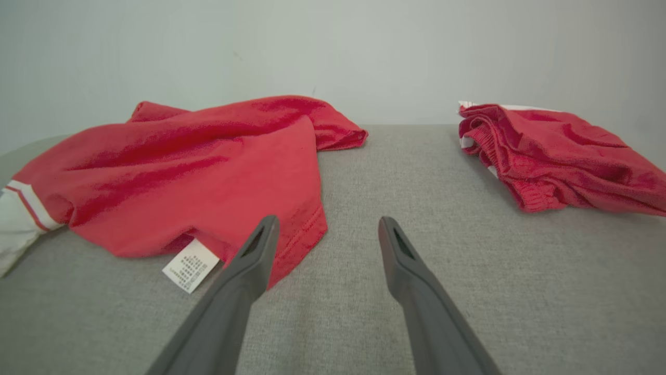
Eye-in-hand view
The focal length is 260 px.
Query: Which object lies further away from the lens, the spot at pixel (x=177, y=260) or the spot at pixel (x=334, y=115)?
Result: the spot at pixel (x=334, y=115)
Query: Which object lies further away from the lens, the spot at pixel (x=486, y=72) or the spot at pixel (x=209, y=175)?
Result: the spot at pixel (x=486, y=72)
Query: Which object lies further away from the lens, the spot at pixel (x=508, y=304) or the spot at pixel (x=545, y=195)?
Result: the spot at pixel (x=545, y=195)
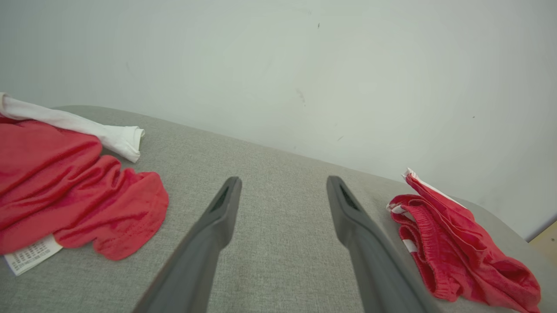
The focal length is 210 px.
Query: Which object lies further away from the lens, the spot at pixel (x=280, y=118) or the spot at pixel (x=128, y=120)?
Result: the spot at pixel (x=280, y=118)
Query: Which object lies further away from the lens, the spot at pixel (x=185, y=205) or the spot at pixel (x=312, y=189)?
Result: the spot at pixel (x=312, y=189)
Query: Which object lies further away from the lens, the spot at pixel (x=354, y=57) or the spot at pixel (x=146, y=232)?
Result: the spot at pixel (x=354, y=57)
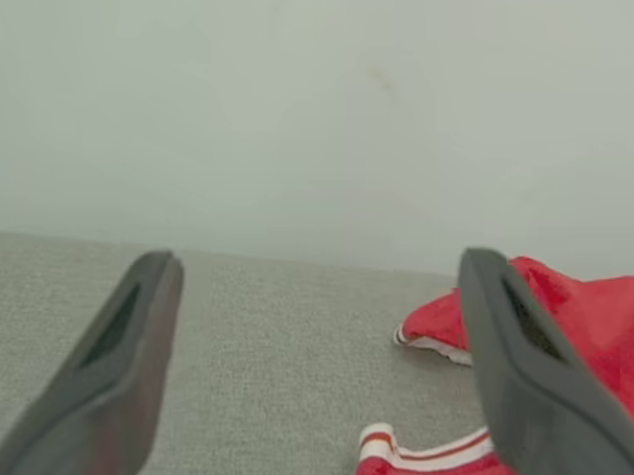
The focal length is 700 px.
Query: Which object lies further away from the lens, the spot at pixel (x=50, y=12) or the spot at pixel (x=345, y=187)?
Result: the spot at pixel (x=345, y=187)
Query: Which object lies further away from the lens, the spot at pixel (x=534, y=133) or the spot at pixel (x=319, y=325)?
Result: the spot at pixel (x=534, y=133)
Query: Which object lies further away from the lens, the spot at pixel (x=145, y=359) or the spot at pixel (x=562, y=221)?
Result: the spot at pixel (x=562, y=221)
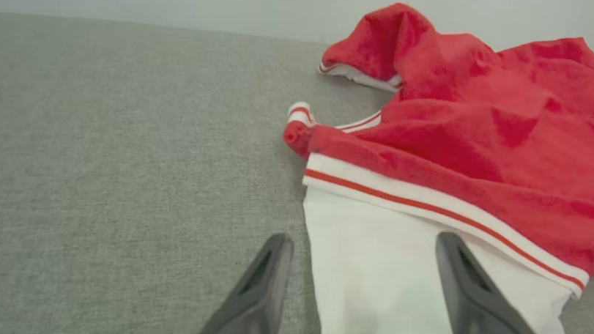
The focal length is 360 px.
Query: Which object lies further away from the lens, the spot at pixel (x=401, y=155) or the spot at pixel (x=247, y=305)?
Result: the spot at pixel (x=401, y=155)
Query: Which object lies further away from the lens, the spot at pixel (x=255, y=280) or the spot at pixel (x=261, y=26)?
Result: the spot at pixel (x=261, y=26)
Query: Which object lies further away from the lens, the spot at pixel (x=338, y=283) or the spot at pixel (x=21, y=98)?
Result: the spot at pixel (x=21, y=98)
